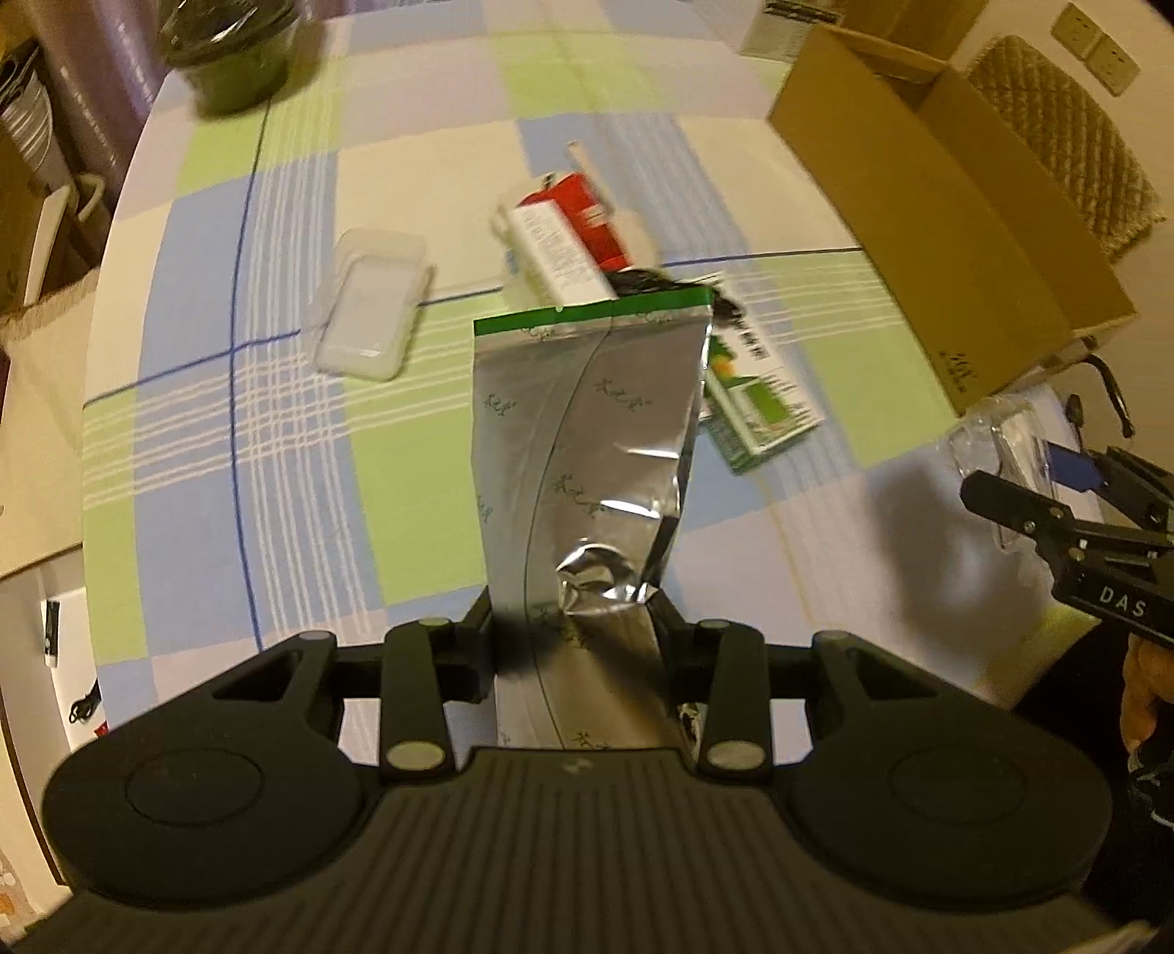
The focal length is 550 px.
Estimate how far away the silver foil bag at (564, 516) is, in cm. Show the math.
Real size: about 4.7 cm
Opposite edges: (481, 516), (679, 518)
Size in pixels = sqrt((679 - 481)^2 + (518 - 516)^2) = 198 px
Depth = focal length * real size / size in pixels = 550 * 4.7 / 198 = 13.1 cm
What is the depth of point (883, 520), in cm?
31.1
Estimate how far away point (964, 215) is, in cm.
27.9
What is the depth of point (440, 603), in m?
0.260
